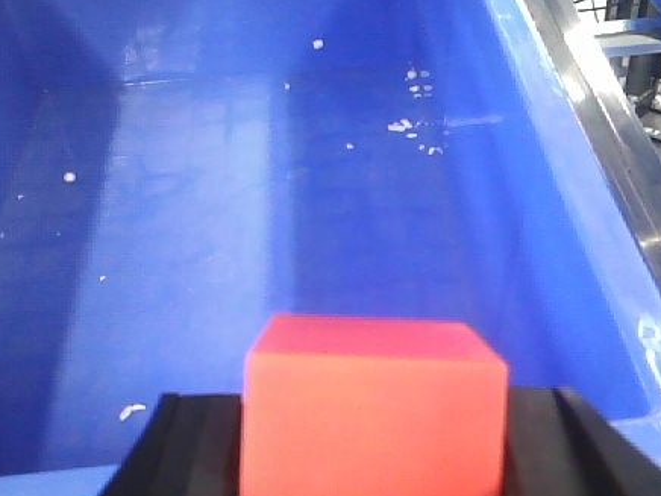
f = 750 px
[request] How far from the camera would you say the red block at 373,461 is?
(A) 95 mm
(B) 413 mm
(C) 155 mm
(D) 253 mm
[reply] A
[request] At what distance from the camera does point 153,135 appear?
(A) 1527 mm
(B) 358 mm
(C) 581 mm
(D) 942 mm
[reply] C
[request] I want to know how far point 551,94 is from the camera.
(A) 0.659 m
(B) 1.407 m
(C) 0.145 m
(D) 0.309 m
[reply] D
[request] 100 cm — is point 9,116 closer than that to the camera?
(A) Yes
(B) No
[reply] A
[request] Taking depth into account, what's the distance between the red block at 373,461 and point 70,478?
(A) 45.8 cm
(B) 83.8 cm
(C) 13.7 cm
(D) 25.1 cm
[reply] C
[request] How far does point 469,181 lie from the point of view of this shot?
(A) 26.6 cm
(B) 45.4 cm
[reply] B
